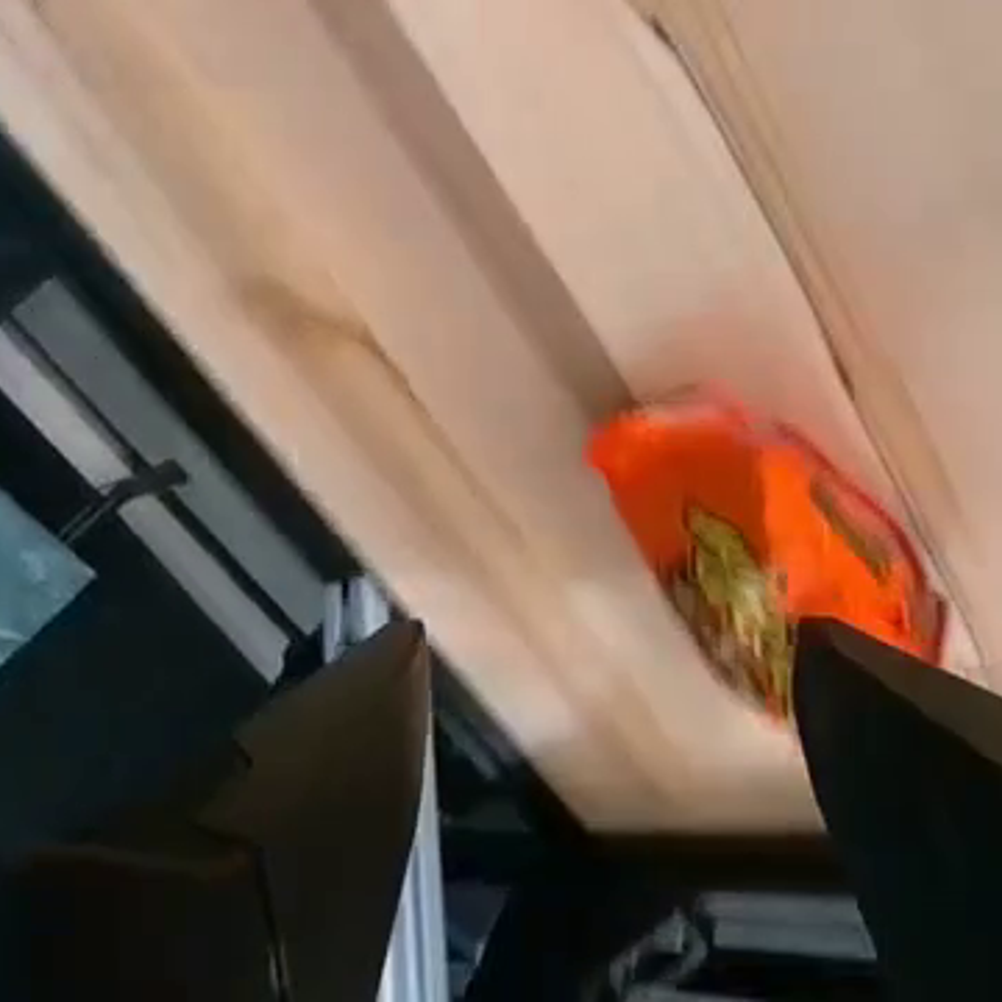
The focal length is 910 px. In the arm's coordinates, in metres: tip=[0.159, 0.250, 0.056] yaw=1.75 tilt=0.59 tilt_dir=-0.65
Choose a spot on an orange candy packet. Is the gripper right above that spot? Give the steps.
Orange candy packet: at (772, 544)
Going straight down, the gripper lands at: (746, 428)
Error right in the image ≈ 0.010 m
Error up in the image ≈ -0.013 m
Image right, in the arm's axes = (cos(yaw), sin(yaw)) = (cos(1.75), sin(1.75)) = (-0.178, 0.984)
Image up, in the arm's axes = (-sin(yaw), cos(yaw)) = (-0.984, -0.178)
Move = error right * image right + error up * image up = 0.010 * (-0.178, 0.984) + (-0.013) * (-0.984, -0.178) = (0.011, 0.012) m
Target = tip + move = (0.159, 0.250) + (0.011, 0.012) = (0.170, 0.262) m
Length of the move = sqrt(0.011^2 + 0.012^2) = 0.016 m
Lined up (within 0.02 m)? 0.016 < 0.02, so yes
